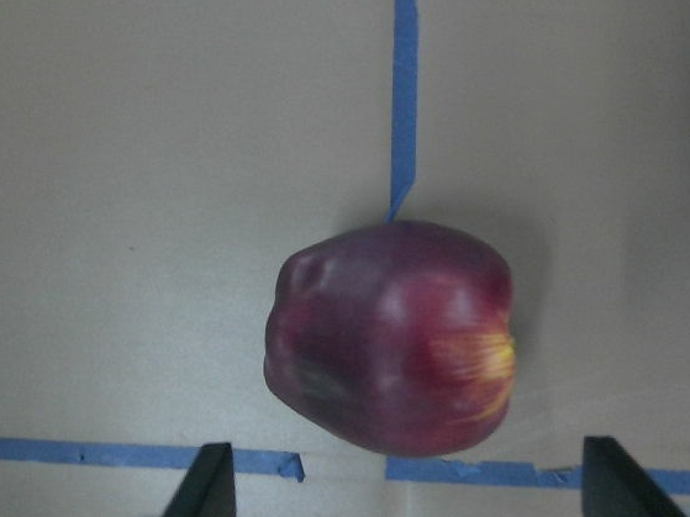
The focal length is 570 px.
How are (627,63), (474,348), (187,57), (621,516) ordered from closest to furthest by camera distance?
(621,516), (474,348), (627,63), (187,57)

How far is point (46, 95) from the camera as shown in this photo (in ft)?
0.809

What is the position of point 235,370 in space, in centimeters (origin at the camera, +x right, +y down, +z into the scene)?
(-4.6, 4.7, 24.2)

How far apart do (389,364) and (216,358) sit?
0.307 ft

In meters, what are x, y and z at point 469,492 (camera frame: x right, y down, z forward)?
(0.051, 0.095, 0.233)

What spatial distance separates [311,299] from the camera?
0.192 metres

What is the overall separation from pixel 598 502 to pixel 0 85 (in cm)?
27.3

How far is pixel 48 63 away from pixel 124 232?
3.13 inches

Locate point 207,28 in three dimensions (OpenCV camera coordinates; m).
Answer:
(-0.057, -0.095, 0.236)

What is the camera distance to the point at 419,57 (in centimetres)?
22.6

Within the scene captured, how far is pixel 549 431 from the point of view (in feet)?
0.747

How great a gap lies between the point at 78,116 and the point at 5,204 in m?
0.050

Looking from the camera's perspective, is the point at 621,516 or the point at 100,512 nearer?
the point at 621,516

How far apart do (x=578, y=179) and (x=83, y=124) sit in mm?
206

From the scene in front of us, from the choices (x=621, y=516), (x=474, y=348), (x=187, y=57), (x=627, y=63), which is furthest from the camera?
(x=187, y=57)

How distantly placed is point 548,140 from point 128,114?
173 mm

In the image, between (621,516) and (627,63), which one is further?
(627,63)

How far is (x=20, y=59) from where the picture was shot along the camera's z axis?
24.7 cm

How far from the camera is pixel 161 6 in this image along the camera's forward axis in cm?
23.8

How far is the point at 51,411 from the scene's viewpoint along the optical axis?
254 mm

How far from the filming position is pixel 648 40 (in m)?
0.214

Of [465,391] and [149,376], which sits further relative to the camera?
[149,376]

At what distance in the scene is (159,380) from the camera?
0.247 m
